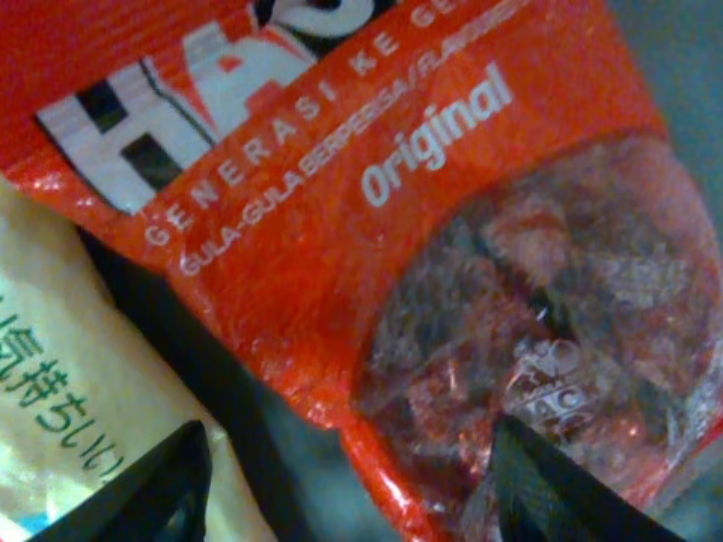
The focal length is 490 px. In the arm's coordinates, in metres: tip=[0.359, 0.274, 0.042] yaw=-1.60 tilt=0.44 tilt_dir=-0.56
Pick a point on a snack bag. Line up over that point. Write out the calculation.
Snack bag: pixel (27, 392)
Spot straight below the gripper: (349, 442)
Offset right in the image ≈ -0.052 m
Offset up in the image ≈ 0.017 m
Image right, in the arm's axes = (cos(yaw), sin(yaw)) = (cos(-1.60), sin(-1.60)) = (-0.029, -1.000)
Image up, in the arm's axes = (-sin(yaw), cos(yaw)) = (1.000, -0.029)
Move = offset right · image right + offset up · image up = -0.052 · (-0.029, -1.000) + 0.017 · (1.000, -0.029) = (0.019, 0.052) m
Goal = tip + move = (0.359, 0.274) + (0.019, 0.052) = (0.378, 0.326) m
Distance to move = √(0.019² + 0.052²) = 0.055 m
Lined up to begin with (within 0.02 m)? 0.055 ≥ 0.02, so no
